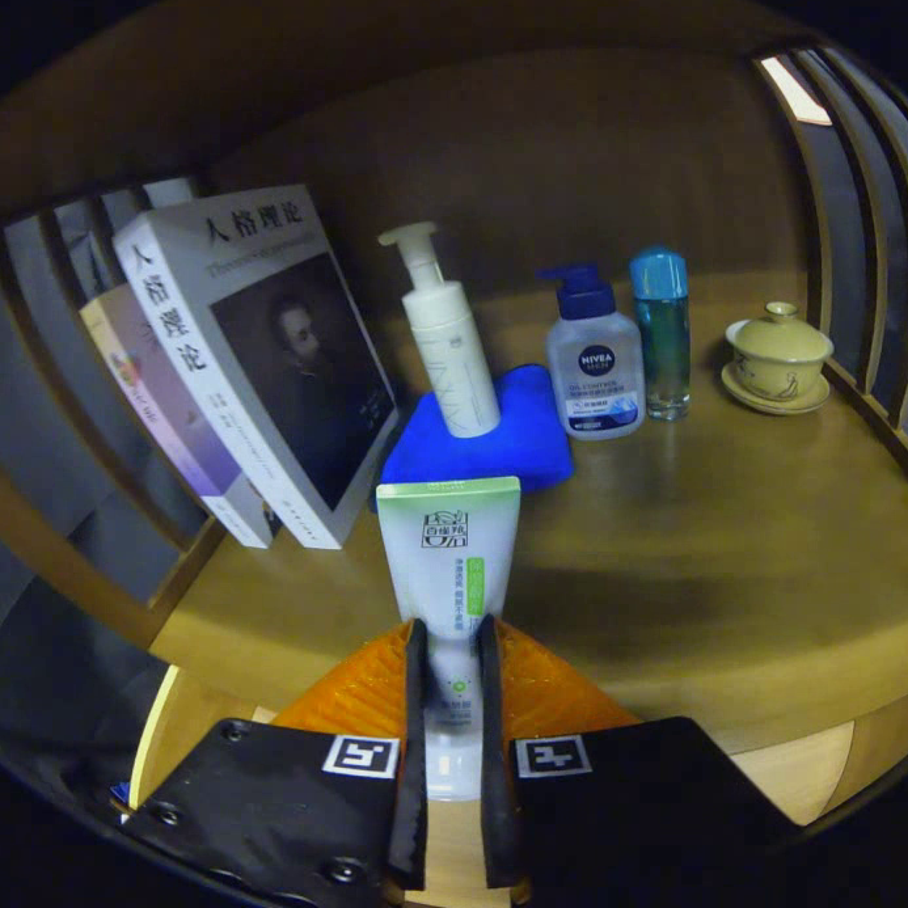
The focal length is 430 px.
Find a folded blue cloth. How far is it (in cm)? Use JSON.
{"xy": [515, 451], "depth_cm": 28.0}
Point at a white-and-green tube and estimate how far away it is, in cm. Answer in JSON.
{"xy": [447, 560], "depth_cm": 13.1}
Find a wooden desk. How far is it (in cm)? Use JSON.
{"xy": [725, 554], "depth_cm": 19.3}
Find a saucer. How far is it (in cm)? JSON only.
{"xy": [780, 408], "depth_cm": 24.6}
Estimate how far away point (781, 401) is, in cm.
24.8
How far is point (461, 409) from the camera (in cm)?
31.0
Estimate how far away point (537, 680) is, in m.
0.097
